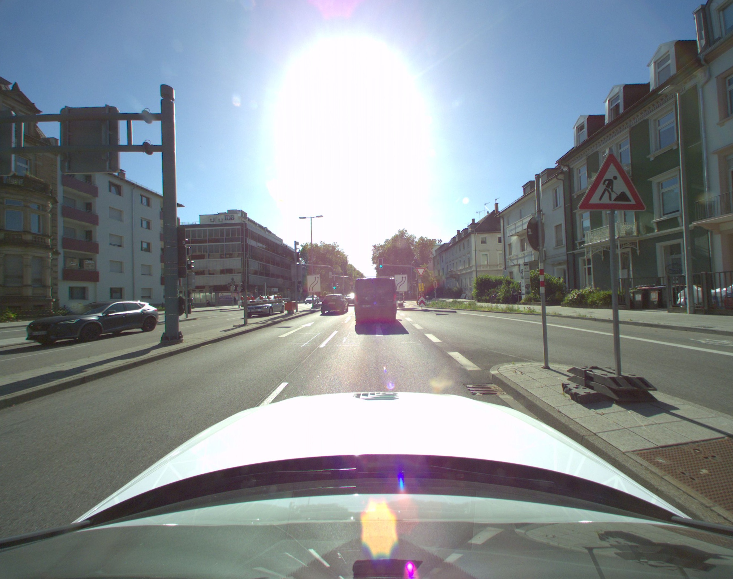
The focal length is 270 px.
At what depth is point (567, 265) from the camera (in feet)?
79.3

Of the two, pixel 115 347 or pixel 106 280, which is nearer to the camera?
pixel 115 347

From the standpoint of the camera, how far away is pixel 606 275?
2015 cm

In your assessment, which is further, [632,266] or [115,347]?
[632,266]

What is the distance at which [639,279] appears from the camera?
17481 mm

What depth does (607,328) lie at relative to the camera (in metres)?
8.77

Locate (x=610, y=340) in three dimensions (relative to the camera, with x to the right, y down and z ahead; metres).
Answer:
(5.95, 1.30, 6.83)

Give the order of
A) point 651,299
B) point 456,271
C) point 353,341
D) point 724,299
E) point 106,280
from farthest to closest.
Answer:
point 456,271 > point 106,280 > point 651,299 > point 724,299 > point 353,341

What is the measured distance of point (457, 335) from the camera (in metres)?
9.09

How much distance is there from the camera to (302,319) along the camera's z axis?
1600 centimetres

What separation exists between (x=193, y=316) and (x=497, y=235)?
4566 cm

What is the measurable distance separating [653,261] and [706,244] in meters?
2.82

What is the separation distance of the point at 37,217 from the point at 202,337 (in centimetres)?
2607

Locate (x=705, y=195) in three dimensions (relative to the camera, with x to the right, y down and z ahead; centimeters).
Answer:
(1684, -462, 1384)

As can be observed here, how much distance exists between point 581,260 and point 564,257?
2068 mm

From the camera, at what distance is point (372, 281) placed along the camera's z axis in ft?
42.0

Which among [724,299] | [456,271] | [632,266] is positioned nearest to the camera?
[724,299]

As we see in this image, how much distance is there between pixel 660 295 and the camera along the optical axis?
527 inches

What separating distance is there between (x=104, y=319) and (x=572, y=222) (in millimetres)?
31063

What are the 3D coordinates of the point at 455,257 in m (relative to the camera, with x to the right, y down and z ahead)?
(17.95, -6.50, 58.65)

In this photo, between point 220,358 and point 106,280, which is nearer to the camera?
point 220,358

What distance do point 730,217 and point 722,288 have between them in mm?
4874

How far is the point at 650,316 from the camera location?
33.9ft
